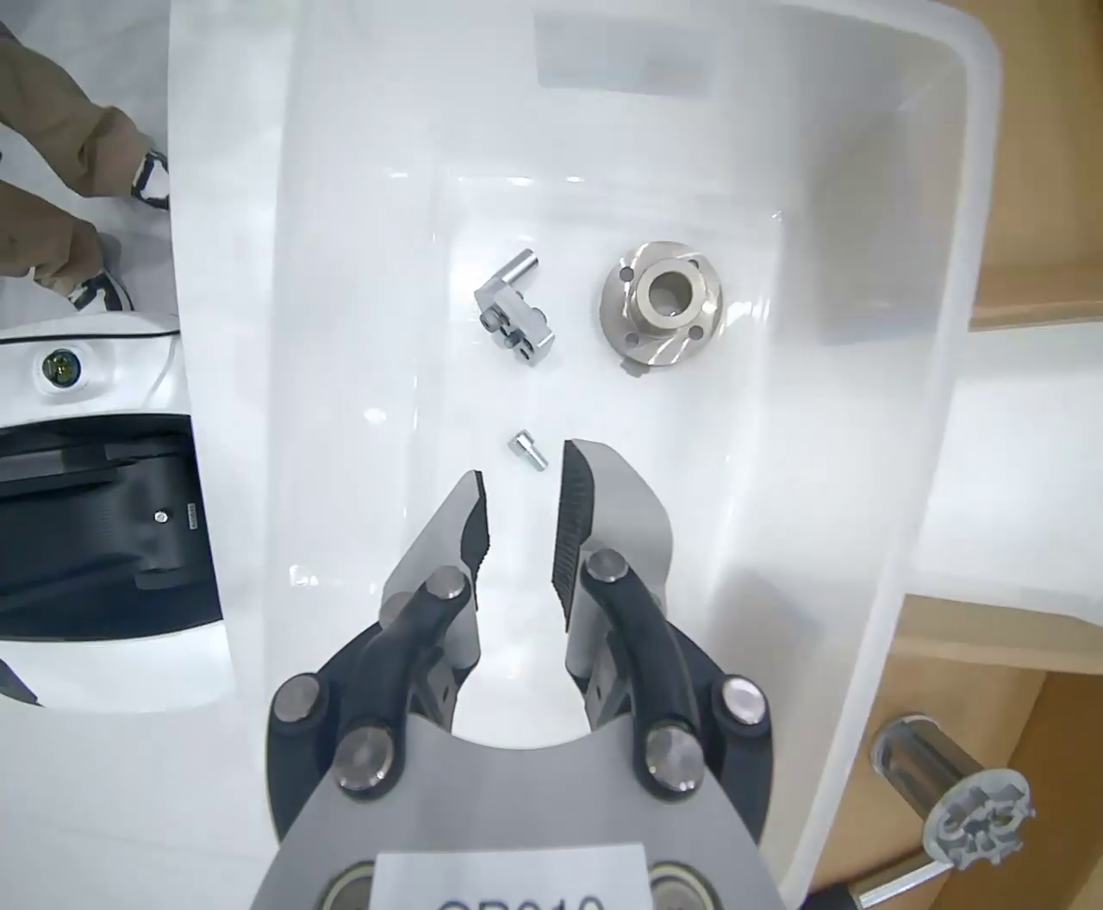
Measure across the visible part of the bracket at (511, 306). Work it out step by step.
True span ≈ 4.9 cm
Edges: (503, 267), (524, 362)
Span in the image = √((524 - 503)² + (362 - 267)²) = 97 px
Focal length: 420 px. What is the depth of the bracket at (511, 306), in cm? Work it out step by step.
Distance from the camera = focal length × true span / span in the image = 420 × 4.9 / 97 = 21.2 cm
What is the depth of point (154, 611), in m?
0.530
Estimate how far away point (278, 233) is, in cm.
20.9
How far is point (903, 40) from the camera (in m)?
0.098
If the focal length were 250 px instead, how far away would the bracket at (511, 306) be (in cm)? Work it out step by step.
Distance from the camera = focal length × true span / span in the image = 250 × 4.9 / 97 = 12.6 cm
